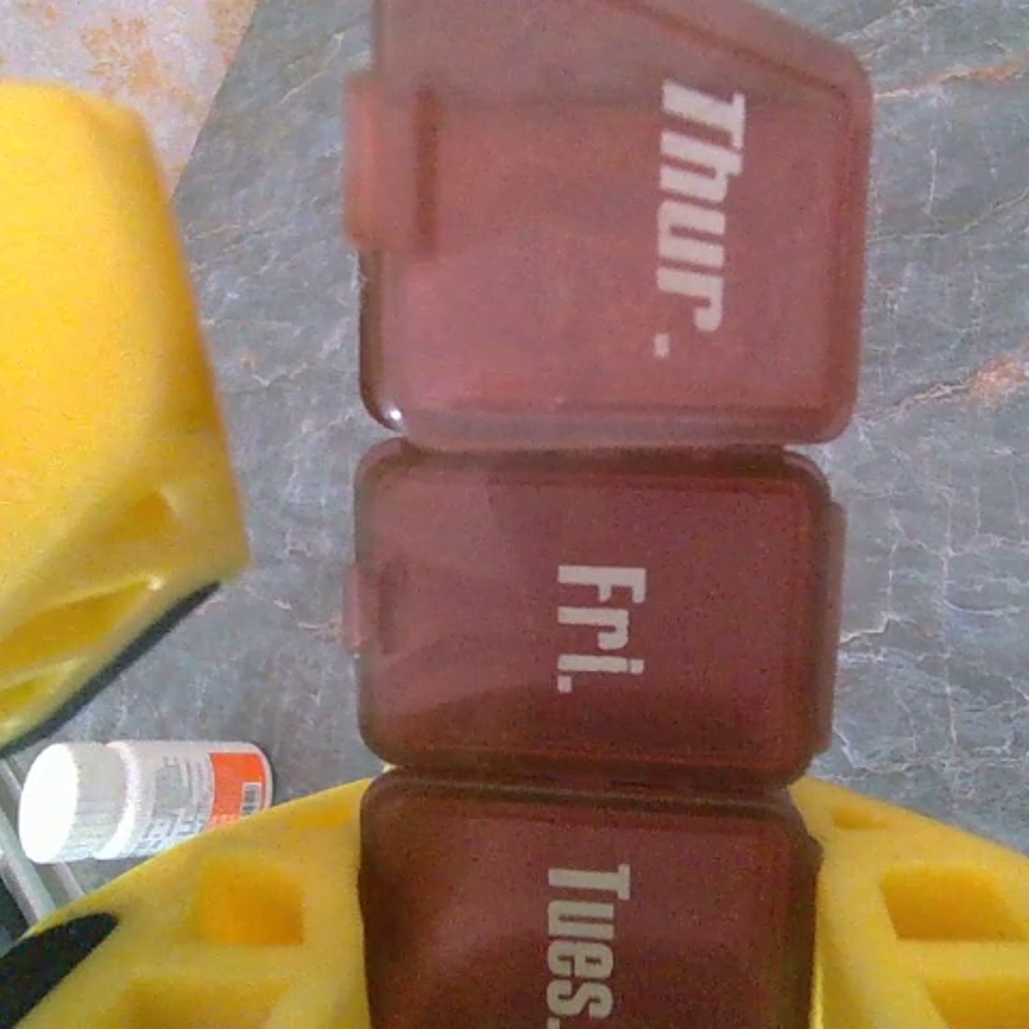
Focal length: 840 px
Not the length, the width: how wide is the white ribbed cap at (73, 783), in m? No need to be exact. Around 0.04 metres
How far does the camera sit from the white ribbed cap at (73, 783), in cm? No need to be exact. Around 30 centimetres
